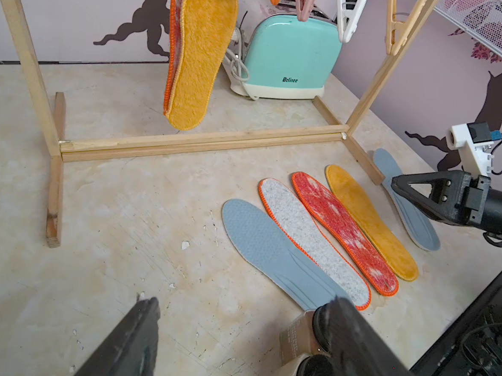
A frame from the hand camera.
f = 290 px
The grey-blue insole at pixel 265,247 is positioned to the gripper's right.
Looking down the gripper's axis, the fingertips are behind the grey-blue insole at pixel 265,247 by ten inches.
